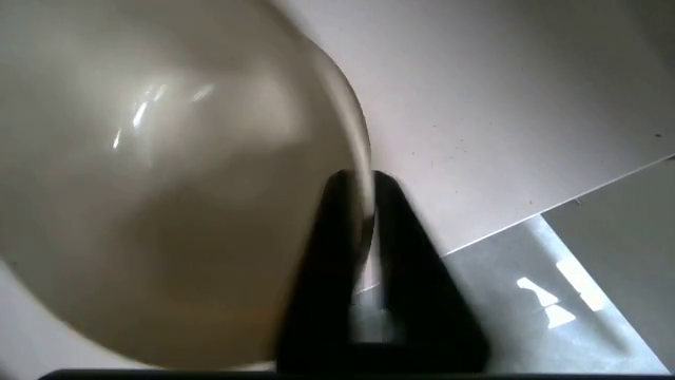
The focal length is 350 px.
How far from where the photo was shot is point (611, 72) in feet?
0.515

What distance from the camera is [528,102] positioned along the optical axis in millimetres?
164

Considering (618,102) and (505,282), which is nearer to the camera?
(618,102)

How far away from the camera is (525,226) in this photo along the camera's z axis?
55.7 centimetres

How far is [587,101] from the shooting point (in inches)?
6.26

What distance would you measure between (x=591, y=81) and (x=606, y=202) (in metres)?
0.288

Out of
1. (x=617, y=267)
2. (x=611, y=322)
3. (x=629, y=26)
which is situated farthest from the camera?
(x=611, y=322)

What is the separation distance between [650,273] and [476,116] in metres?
0.352

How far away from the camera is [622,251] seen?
381 mm

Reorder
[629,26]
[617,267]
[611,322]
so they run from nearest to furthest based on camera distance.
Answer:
[629,26] → [617,267] → [611,322]

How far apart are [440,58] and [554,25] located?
0.176 feet

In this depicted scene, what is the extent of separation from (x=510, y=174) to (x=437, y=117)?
4.5 centimetres

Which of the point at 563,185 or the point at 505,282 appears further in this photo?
the point at 505,282

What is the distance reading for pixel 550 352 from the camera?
0.548 m

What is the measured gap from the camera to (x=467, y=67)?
0.549 feet

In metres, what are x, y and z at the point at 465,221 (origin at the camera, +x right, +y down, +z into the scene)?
(0.065, 0.016, 0.172)

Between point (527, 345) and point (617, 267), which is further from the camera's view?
point (527, 345)

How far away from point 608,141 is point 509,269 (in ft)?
1.490

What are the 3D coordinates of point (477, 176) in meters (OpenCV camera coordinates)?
(0.069, -0.006, 0.169)

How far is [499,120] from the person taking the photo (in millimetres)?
166

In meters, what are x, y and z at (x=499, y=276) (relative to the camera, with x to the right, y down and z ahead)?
(0.266, 0.140, 0.560)

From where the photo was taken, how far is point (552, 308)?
545mm
